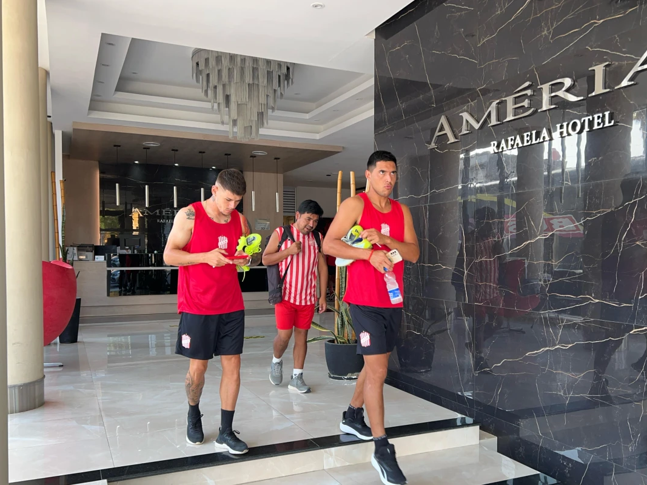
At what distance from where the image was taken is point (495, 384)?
3674 mm

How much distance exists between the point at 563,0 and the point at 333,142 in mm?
7739

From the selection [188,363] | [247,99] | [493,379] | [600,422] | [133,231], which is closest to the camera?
[600,422]

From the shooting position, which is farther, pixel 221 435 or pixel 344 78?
pixel 344 78

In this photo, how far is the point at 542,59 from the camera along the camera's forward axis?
335 cm

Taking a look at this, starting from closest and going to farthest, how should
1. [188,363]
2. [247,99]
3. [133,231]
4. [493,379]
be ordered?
[493,379]
[188,363]
[247,99]
[133,231]

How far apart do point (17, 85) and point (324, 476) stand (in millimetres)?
3328

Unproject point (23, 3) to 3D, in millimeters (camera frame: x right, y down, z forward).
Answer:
(-2133, -1701, 4087)

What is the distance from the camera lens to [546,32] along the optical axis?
10.9 feet

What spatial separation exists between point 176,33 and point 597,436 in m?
4.66

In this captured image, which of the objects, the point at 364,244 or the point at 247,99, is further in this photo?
the point at 247,99

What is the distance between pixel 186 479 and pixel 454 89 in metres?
3.16

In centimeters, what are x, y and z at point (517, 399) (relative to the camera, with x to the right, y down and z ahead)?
(120, 97, 348)

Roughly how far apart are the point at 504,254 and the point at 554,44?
1297 millimetres

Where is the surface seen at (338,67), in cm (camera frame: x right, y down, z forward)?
(16, -191, 617)

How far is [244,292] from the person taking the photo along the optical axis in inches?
460

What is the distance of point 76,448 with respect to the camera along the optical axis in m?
3.27

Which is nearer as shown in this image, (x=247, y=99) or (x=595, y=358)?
(x=595, y=358)

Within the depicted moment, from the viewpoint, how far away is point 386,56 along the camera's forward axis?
5.03 m

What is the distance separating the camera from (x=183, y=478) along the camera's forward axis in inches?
116

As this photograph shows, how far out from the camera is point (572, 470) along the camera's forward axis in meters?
3.08

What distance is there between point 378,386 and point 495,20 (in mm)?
2513

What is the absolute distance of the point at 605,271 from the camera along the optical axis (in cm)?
290
